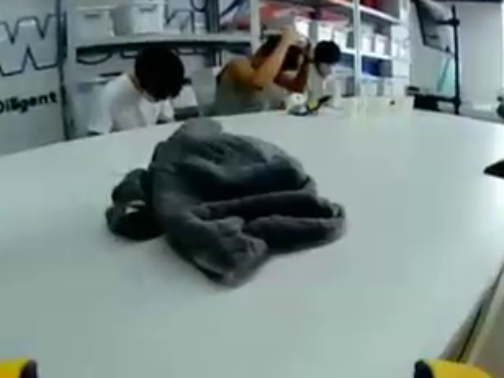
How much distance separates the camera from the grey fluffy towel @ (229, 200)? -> 34.5 centimetres.
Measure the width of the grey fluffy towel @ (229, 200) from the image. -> 20.3 centimetres.
